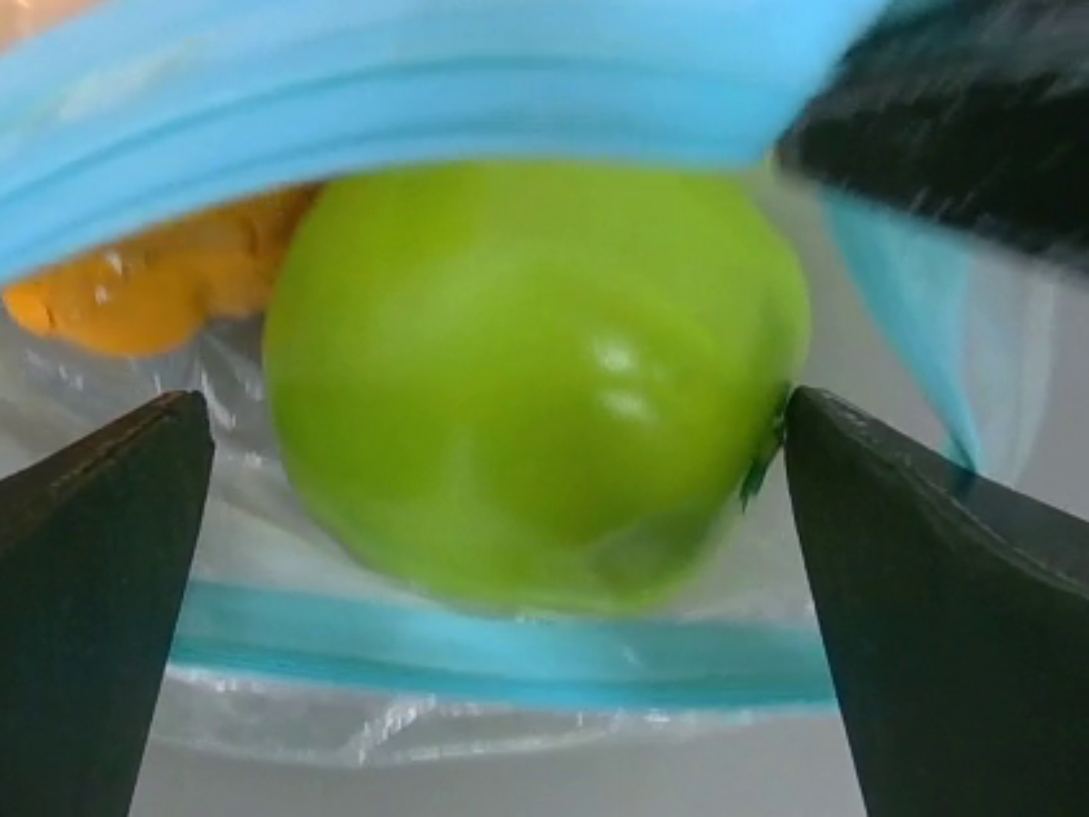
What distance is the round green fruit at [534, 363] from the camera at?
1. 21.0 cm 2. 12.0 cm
2
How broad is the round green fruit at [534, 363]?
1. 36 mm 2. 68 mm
2
